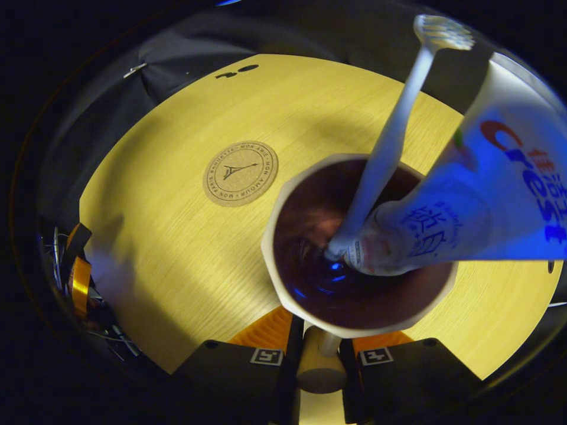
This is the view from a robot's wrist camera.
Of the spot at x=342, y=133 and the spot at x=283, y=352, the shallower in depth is the spot at x=283, y=352.
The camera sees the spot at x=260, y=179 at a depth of 200 millimeters.
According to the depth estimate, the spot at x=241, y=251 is 175 millimeters from the camera.
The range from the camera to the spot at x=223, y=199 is 201 millimeters.
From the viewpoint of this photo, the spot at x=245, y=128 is 239 millimeters away.
